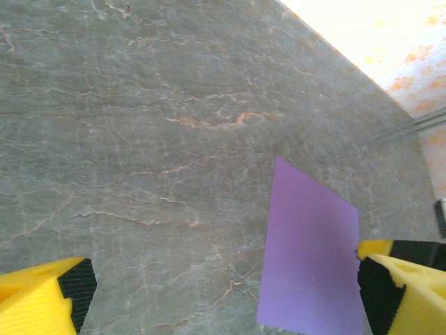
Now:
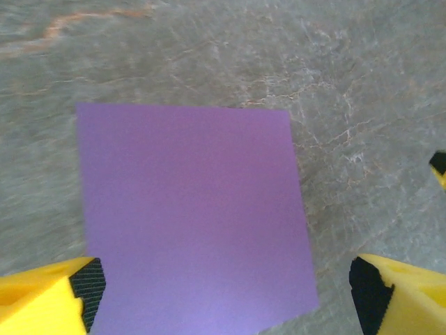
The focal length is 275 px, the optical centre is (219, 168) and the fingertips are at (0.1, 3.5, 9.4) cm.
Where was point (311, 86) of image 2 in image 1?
[351, 178]
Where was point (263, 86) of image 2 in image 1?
[328, 172]
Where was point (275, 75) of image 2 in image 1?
[333, 167]
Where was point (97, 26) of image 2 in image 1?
[257, 120]
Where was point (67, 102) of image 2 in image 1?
[244, 160]
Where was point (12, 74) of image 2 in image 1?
[223, 139]
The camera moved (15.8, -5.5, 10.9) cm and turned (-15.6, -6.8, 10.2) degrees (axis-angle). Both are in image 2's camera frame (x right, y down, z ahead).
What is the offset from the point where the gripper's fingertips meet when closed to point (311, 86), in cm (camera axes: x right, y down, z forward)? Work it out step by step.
In image 1: (351, 178)
Lens distortion: small
Without the rotation = (351, 178) rotated by (15.6, 6.8, -10.2) degrees = (393, 70)
Disparity in x = 393 - 311 = 82 px
Pixels from centre = 393 - 219 = 174 px
Depth = (focal length × move right - pixels from centre × move ahead) / disparity = (275 × 15.8 - 174 × 10.9) / 82 = (4345 - 1896.6) / 82 = 2448.4 / 82 = 29.9 cm
Right of the camera = (x - centre x) × depth / focal length = (311 - 219) × 29.9 / 275 = 10.0 cm
Down from the camera = (y - centre y) × depth / focal length = (86 - 168) × 29.9 / 275 = -8.9 cm
From the fingertips = (right, down, depth) - fingertips = (10.0, -8.9, 29.9) - (0.1, 3.5, 9.4) = (9.9, -12.4, 20.5) cm
Would the fingertips close on that exact spot? no
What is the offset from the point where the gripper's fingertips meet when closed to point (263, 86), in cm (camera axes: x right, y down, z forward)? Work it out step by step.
In image 1: (328, 172)
Lens distortion: small
Without the rotation = (328, 172) rotated by (15.6, 6.8, -10.2) degrees = (366, 69)
Disparity in x = 366 - 263 = 103 px
Pixels from centre = 366 - 219 = 147 px
Depth = (focal length × move right - pixels from centre × move ahead) / disparity = (275 × 15.8 - 147 × 10.9) / 103 = (4345 - 1602.3) / 103 = 2742.7 / 103 = 26.6 cm
Right of the camera = (x - centre x) × depth / focal length = (263 - 219) × 26.6 / 275 = 4.3 cm
Down from the camera = (y - centre y) × depth / focal length = (86 - 168) × 26.6 / 275 = -7.9 cm
From the fingertips = (right, down, depth) - fingertips = (4.3, -7.9, 26.6) - (0.1, 3.5, 9.4) = (4.2, -11.4, 17.2) cm
Would the fingertips close on that exact spot? no
